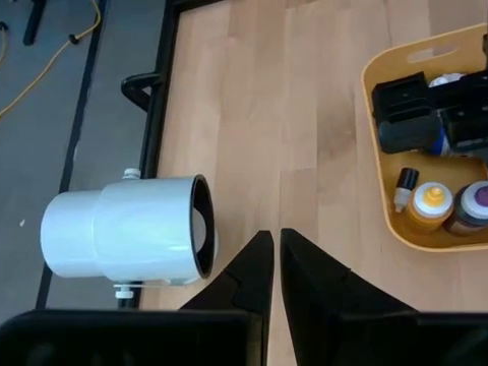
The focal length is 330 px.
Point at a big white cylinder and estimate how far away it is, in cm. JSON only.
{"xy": [141, 247], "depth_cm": 29.6}
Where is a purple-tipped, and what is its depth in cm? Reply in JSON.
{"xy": [487, 194], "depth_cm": 24.6}
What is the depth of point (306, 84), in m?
0.446
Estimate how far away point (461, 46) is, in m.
0.326
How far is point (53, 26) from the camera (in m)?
2.243
